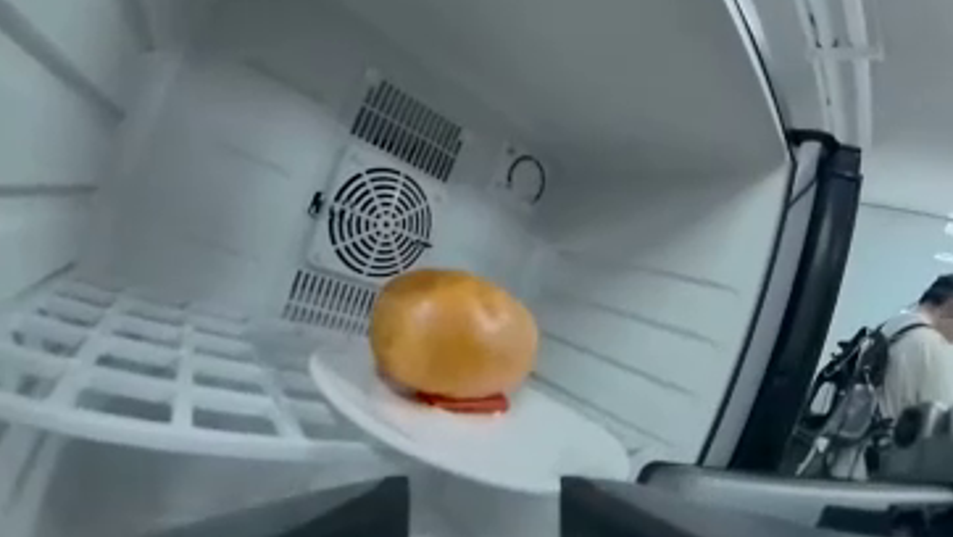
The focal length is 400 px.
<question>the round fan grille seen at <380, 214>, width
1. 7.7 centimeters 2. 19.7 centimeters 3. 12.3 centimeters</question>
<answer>1</answer>
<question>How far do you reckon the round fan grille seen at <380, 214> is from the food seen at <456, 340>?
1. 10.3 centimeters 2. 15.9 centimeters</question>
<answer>2</answer>
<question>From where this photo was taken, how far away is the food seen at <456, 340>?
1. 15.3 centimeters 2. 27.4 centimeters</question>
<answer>1</answer>
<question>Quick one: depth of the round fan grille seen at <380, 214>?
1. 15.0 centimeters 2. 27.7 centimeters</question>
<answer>2</answer>
